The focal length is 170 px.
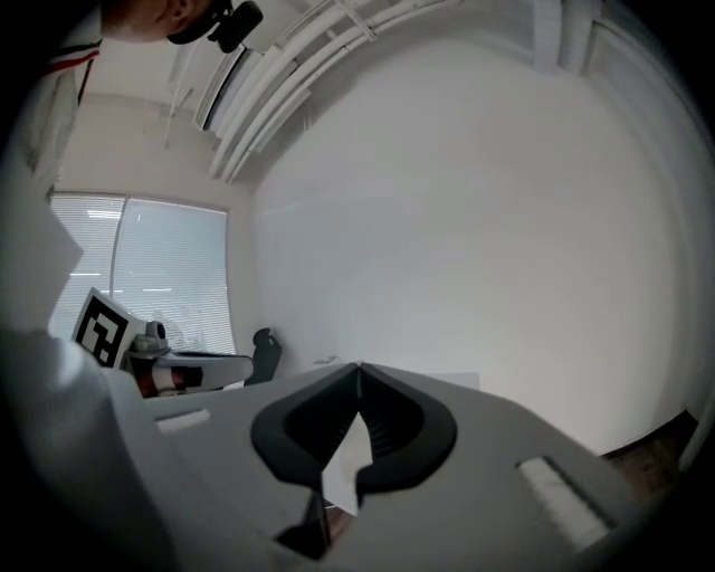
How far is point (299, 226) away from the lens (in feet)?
3.64

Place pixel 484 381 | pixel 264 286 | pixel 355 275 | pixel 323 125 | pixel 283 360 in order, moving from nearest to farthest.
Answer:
pixel 484 381 < pixel 355 275 < pixel 323 125 < pixel 283 360 < pixel 264 286

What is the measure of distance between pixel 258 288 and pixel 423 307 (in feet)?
5.02

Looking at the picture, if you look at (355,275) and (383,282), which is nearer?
(383,282)

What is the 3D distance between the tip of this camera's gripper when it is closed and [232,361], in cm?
14.3

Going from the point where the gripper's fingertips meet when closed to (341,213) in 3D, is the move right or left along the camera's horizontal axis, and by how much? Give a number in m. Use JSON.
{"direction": "left", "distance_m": 0.103}

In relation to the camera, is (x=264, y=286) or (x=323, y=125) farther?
(x=264, y=286)

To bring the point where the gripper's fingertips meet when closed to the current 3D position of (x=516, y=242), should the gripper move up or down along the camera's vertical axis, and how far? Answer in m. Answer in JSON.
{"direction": "up", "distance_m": 0.187}

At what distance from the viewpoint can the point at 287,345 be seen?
1.24m

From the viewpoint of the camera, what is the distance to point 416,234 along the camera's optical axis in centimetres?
66.8

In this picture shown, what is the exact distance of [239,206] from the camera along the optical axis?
5.059 ft

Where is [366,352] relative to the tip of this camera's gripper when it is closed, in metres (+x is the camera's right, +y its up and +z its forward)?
(0.037, -0.310, 0.715)

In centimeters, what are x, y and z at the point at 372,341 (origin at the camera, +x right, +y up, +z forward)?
(5.7, -29.6, 80.2)

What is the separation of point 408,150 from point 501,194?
0.46 meters

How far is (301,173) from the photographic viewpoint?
1.12 meters

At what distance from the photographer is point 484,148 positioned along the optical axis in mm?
478

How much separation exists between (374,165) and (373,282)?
597 mm

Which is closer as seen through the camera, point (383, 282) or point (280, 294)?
point (383, 282)

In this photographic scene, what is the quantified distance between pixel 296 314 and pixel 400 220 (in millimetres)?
923

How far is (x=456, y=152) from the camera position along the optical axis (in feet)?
1.78

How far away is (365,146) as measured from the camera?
793 mm

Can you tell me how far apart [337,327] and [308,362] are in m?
0.42

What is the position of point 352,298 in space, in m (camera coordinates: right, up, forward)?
(-0.044, -0.090, 0.864)

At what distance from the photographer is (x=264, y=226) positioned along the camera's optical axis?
56.91 inches

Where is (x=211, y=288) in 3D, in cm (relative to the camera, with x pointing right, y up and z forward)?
(-134.9, -6.8, 123.1)

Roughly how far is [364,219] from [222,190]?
1760mm

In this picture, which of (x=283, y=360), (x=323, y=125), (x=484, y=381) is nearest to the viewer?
(x=484, y=381)
